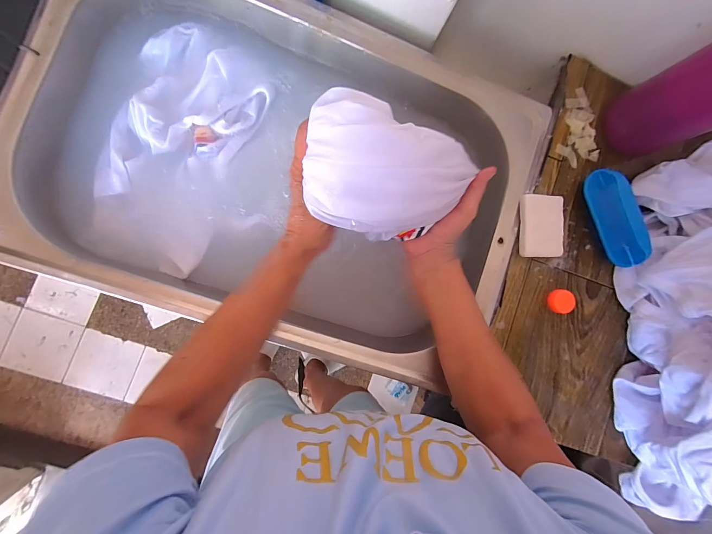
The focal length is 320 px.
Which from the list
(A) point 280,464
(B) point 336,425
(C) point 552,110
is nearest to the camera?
(A) point 280,464

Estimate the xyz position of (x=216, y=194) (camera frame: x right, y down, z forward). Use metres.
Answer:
(-0.180, -0.093, 0.409)

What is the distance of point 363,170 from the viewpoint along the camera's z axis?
0.280 m

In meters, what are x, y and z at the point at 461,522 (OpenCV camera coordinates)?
(0.057, 0.139, 0.173)

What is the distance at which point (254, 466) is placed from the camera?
0.681 ft

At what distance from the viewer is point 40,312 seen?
105.9cm

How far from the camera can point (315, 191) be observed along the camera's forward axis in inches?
11.58

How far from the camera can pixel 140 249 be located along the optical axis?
15.64 inches

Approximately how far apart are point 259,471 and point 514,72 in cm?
65.4

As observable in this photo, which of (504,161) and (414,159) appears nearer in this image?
(414,159)

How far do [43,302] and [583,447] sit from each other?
1496 mm

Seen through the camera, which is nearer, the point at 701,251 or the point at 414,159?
the point at 414,159

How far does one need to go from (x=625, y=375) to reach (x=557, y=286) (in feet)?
0.501

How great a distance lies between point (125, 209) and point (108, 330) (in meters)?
0.920

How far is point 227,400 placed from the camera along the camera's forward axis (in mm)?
322

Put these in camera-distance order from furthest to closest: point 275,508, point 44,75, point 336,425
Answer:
point 44,75 → point 336,425 → point 275,508

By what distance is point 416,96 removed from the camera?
45.7 centimetres

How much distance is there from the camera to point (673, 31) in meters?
0.413

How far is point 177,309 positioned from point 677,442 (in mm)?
571

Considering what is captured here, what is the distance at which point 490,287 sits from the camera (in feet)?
1.350

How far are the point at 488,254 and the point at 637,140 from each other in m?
0.237

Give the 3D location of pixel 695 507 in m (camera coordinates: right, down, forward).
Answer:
(0.418, 0.296, 0.390)

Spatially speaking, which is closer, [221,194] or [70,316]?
[221,194]
